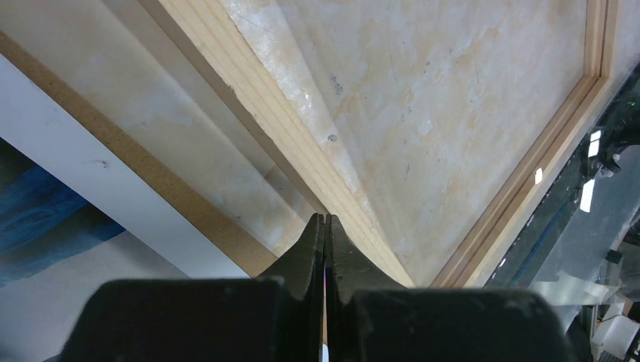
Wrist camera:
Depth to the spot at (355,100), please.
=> about 16.6 cm
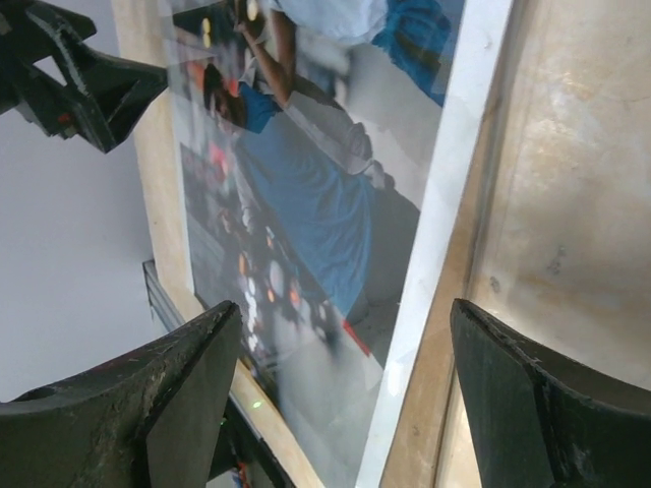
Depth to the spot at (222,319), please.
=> about 12.7 cm
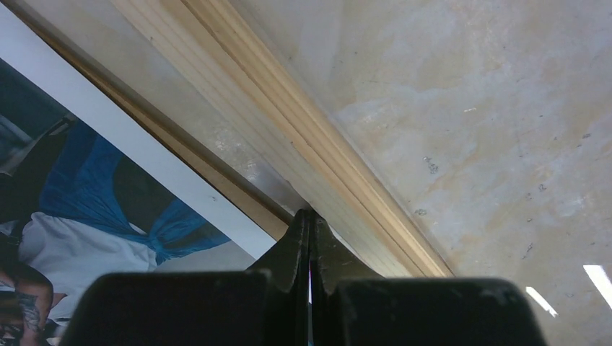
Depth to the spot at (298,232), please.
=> about 10.9 cm
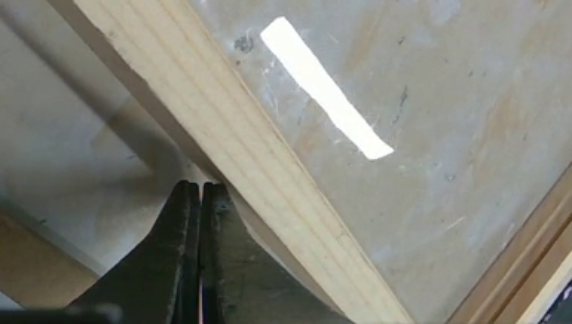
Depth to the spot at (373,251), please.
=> about 22.6 cm
